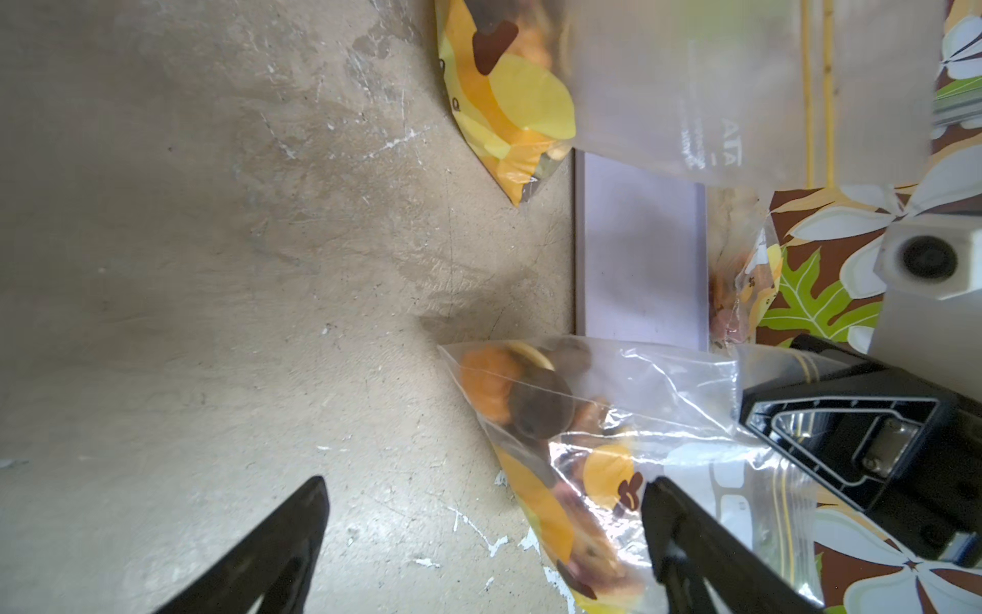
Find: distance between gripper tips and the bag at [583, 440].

roughly 3.2 inches

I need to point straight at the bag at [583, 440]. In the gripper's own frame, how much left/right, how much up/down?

right 1.8 inches and down 1.5 inches

